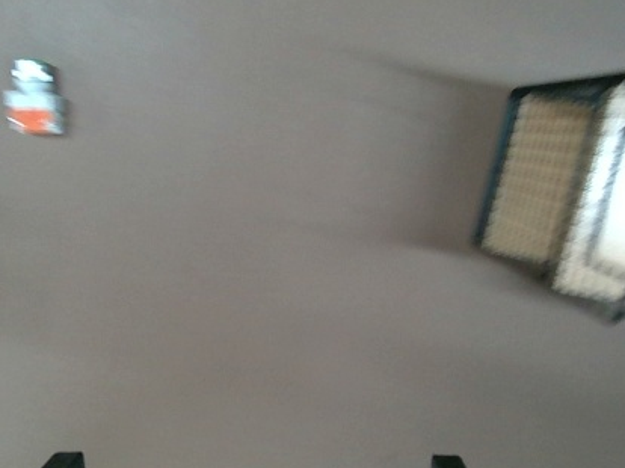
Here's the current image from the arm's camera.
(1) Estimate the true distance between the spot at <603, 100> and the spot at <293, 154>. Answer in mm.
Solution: 271
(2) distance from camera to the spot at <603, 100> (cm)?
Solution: 43.2
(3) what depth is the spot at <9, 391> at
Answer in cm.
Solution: 59.8
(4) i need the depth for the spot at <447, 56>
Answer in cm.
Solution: 57.3
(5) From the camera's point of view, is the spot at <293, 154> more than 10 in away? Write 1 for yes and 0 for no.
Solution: 1
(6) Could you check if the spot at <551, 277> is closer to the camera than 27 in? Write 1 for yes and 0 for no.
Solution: 1
